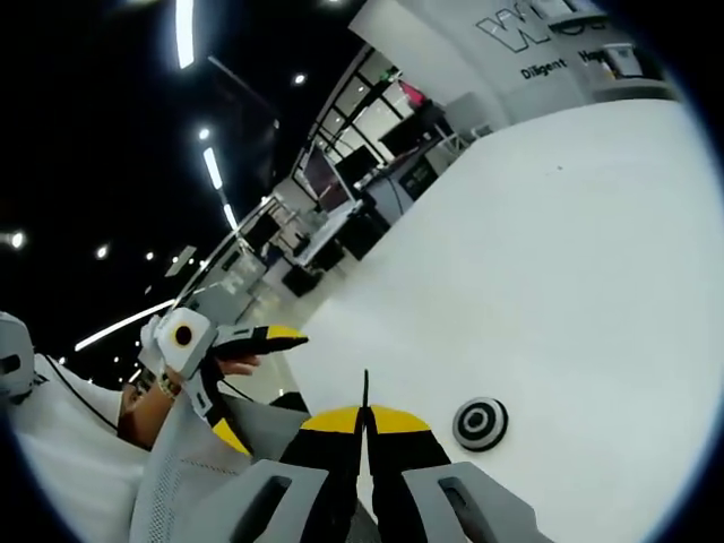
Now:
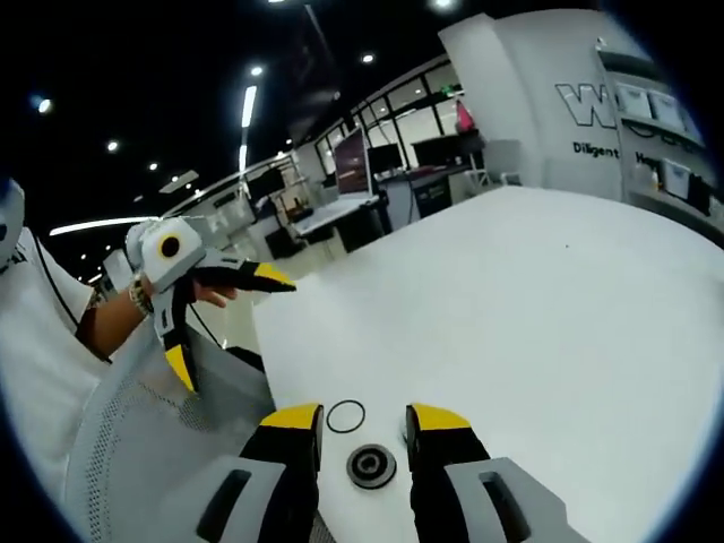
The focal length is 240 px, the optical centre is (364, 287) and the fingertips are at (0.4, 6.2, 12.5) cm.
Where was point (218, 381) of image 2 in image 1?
[271, 437]
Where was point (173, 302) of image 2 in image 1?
[204, 383]
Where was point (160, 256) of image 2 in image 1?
[177, 346]
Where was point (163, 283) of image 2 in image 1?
[188, 369]
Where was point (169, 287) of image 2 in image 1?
[195, 372]
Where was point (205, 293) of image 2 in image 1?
[229, 367]
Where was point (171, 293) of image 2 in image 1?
[199, 376]
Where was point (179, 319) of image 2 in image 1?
[214, 396]
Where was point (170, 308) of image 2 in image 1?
[202, 389]
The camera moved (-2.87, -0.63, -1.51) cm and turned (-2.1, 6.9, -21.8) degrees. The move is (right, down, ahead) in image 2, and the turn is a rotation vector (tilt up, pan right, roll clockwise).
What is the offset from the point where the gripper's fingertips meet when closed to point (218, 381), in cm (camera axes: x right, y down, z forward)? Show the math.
Match in image 1: (271, 437)
Lens distortion: too large to triangulate
Estimated depth: about 26.8 cm
Right of the camera: about -20.2 cm
Down from the camera: about 13.0 cm
From the fingertips = (right, down, depth) - fingertips = (-20.2, 13.0, 26.8) - (0.4, 6.2, 12.5) = (-20.6, 6.8, 14.3) cm
Between the fingers? no
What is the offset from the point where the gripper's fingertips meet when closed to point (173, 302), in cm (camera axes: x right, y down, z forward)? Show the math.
Match in image 1: (204, 383)
Lens distortion: too large to triangulate
Estimated depth: about 18.9 cm
Right of the camera: about -19.7 cm
Down from the camera: about 1.5 cm
From the fingertips = (right, down, depth) - fingertips = (-19.7, 1.5, 18.9) - (0.4, 6.2, 12.5) = (-20.1, -4.7, 6.4) cm
Between the fingers? no
